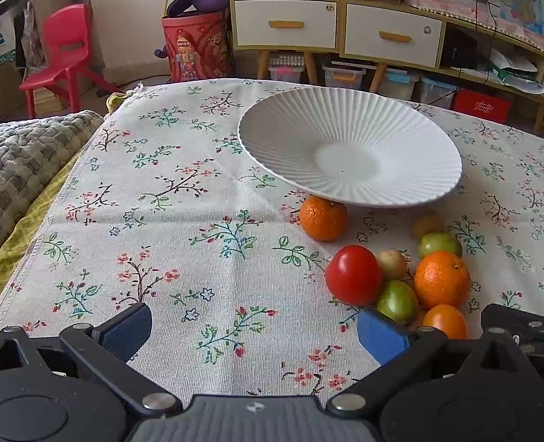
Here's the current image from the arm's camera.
Q1. distance from camera to pixel (x=271, y=347)? No need to be exact. Spell it out.
A1. eighteen centimetres

Q2. distance from camera to pixel (x=271, y=331)? No need to be exact. Spell it out.
A2. nineteen centimetres

Q3. distance from camera to pixel (x=383, y=408)? No need to be exact. Spell it out.
A3. six centimetres

Q4. distance from camera to pixel (x=395, y=41)? No need to be exact. Spell it out.
A4. ninety-eight centimetres

Q5. distance from camera to pixel (x=466, y=212)? No need to be exact. Spell it out.
A5. twenty-seven centimetres

Q6. distance from camera to pixel (x=522, y=264)? No need to be exact. Spell it out.
A6. twenty-two centimetres

